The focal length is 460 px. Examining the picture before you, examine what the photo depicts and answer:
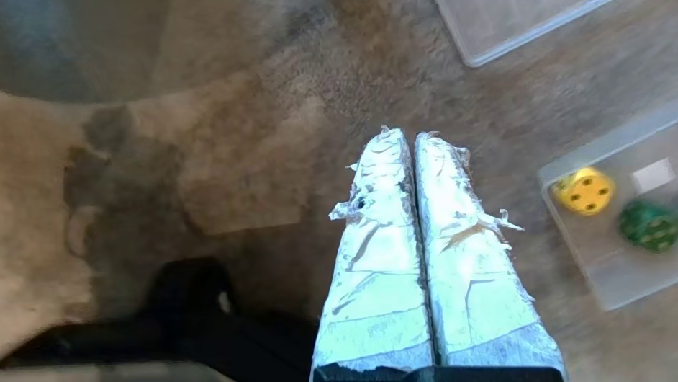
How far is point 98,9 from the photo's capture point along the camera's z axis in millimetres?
604

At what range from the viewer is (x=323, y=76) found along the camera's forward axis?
0.58 meters

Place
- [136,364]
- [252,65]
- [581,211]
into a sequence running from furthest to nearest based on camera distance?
[252,65], [581,211], [136,364]

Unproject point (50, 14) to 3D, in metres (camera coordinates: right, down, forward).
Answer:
(-0.378, -0.231, 0.618)

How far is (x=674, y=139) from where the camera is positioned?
52.4 cm

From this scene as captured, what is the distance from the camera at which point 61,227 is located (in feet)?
2.36

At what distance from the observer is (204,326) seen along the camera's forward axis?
49.7 cm

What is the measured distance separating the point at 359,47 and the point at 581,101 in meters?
0.28

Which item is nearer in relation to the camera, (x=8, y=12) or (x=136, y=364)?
(x=136, y=364)

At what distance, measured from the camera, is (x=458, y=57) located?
1.773 feet

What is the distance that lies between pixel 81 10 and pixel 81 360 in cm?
43.0

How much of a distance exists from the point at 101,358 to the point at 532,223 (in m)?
0.51

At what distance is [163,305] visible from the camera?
574mm

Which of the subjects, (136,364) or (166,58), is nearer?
(136,364)

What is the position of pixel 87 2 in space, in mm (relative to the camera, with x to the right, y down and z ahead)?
(-323, -243, 604)

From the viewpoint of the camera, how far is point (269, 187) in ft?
2.09

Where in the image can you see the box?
(635, 149)

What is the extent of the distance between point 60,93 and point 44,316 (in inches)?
14.55
